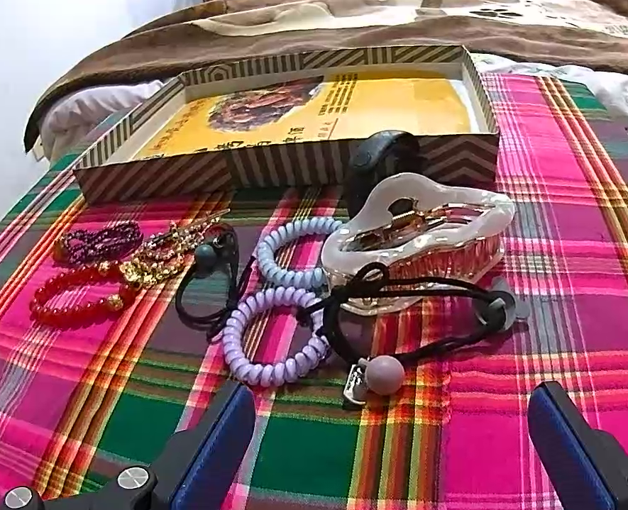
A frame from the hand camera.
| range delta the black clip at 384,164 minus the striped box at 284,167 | -7.2 cm |
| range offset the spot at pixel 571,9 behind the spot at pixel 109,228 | 73.7 cm |
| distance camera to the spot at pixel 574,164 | 26.9 cm |
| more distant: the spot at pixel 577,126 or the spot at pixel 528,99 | The spot at pixel 528,99 |
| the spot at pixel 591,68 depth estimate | 60.4 cm |
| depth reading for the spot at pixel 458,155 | 25.4 cm |
